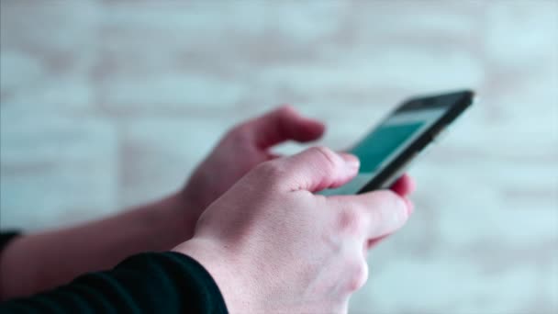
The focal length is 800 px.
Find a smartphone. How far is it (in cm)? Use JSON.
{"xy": [403, 140], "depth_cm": 50.4}
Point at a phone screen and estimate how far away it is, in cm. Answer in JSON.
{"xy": [386, 145], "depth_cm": 51.4}
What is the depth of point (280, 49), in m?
0.682
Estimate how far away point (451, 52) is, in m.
0.702
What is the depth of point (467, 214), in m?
0.709
